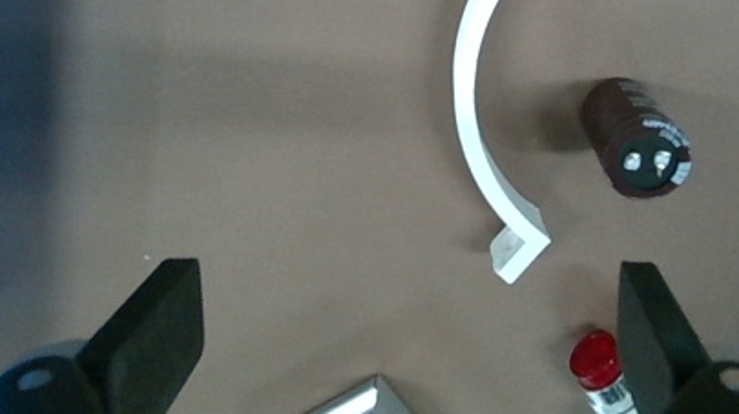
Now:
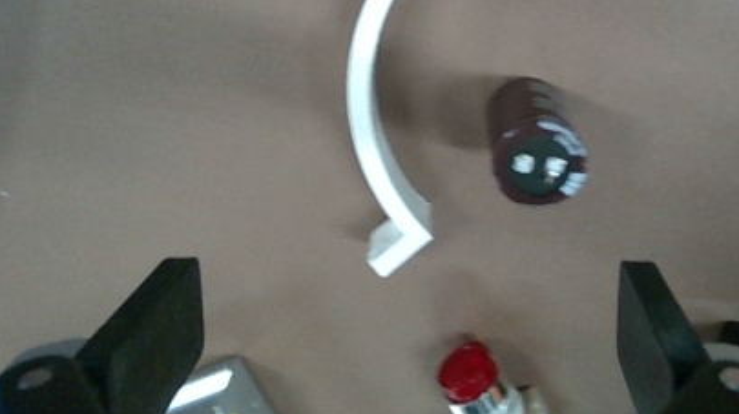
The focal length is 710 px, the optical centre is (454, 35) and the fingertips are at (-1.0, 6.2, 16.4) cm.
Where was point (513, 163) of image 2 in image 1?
[623, 163]
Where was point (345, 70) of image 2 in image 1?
[450, 100]
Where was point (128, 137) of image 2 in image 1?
[253, 186]
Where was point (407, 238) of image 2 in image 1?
[529, 244]
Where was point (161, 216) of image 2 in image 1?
[293, 252]
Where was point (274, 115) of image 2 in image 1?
[386, 149]
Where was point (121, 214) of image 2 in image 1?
[256, 256]
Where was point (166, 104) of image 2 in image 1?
[284, 152]
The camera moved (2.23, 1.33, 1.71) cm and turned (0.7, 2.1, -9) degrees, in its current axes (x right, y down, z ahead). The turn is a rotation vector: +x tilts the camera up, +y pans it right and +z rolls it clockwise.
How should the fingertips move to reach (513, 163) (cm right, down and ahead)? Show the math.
In image 1: (623, 163)
Lens distortion: small
Corrected for the turn = (623, 163) rotated by (-0.7, -2.1, 9) degrees = (574, 194)
Shift in x = 574 - 513 = 61 px
Pixels from centre = 574 - 454 = 120 px
Depth = (focal length * move right - pixels from centre * move ahead) / shift = (710 * 2.23 - 120 * 1.71) / 61 = (1583.3 - 205.2) / 61 = 1378.1 / 61 = 22.6 cm
Right of the camera = (x - centre x) * depth / focal length = (513 - 454) * 22.6 / 710 = 1.9 cm
Down from the camera = (y - centre y) * depth / focal length = (163 - 35) * 22.6 / 710 = 4.1 cm
From the fingertips = (right, down, depth) - fingertips = (1.9, 4.1, 22.6) - (-1.0, 6.2, 16.4) = (2.9, -2.1, 6.2) cm
Between the fingers? no
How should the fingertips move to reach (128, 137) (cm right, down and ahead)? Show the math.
In image 1: (253, 186)
Lens distortion: small
Corrected for the turn = (253, 186) rotated by (-0.7, -2.1, 9) degrees = (202, 161)
Shift in x = 202 - 128 = 74 px
Pixels from centre = 202 - 454 = -252 px
Depth = (focal length * move right - pixels from centre * move ahead) / shift = (710 * 2.23 - (-252) * 1.71) / 74 = (1583.3 - (-430.92)) / 74 = 2014.22 / 74 = 27.2 cm
Right of the camera = (x - centre x) * depth / focal length = (128 - 454) * 27.2 / 710 = -12.5 cm
Down from the camera = (y - centre y) * depth / focal length = (137 - 35) * 27.2 / 710 = 3.9 cm
From the fingertips = (right, down, depth) - fingertips = (-12.5, 3.9, 27.2) - (-1.0, 6.2, 16.4) = (-11.5, -2.3, 10.8) cm
Between the fingers? no
